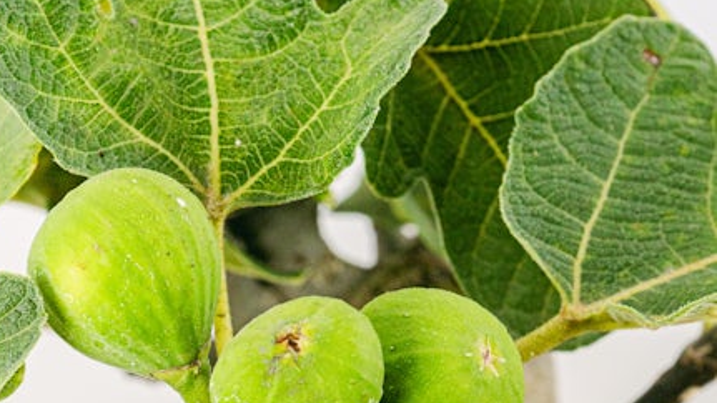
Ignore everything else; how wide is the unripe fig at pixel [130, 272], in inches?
It measures about 1.6 inches.
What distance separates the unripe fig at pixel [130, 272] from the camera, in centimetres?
Depth: 41.9 centimetres.
